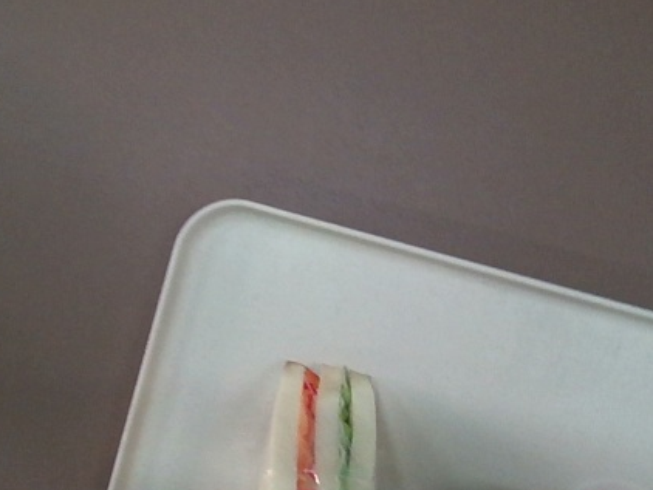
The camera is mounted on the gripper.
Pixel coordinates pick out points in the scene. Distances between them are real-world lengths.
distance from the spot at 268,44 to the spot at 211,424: 0.204 m.
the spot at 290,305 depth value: 0.310 m.
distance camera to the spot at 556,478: 0.291 m.
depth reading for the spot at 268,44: 0.325 m.
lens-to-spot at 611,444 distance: 0.291 m.
